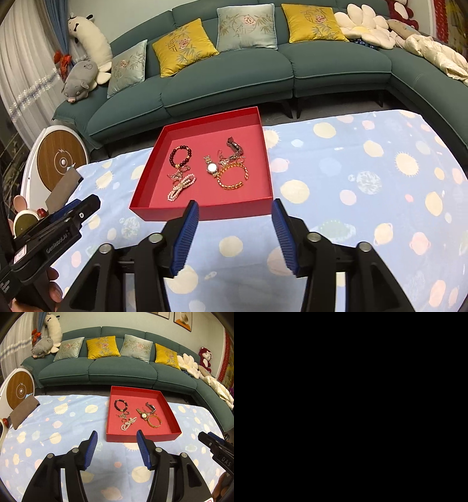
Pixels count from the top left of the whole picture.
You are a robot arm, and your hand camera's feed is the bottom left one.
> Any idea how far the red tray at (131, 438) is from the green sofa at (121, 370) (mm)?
~731mm
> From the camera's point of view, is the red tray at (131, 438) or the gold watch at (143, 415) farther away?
The gold watch
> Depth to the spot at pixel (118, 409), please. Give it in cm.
~35.0cm
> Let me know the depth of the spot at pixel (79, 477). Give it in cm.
~4.6cm
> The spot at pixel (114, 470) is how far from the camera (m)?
~0.195m
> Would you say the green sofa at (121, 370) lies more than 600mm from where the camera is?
Yes
